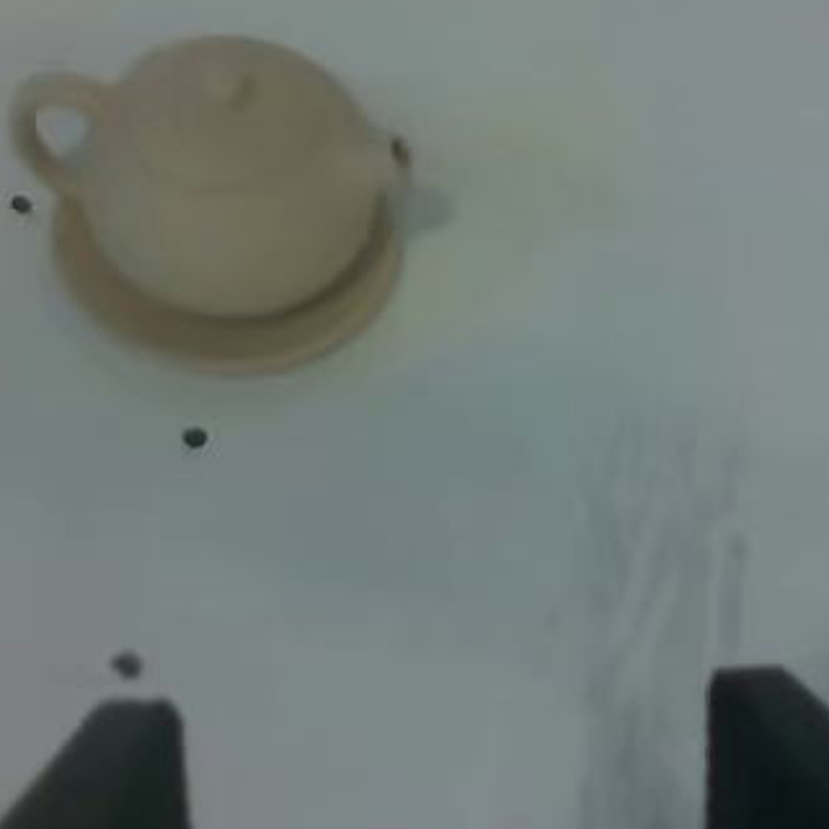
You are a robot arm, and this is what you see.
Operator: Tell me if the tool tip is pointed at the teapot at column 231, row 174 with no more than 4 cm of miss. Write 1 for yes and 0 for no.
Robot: 0
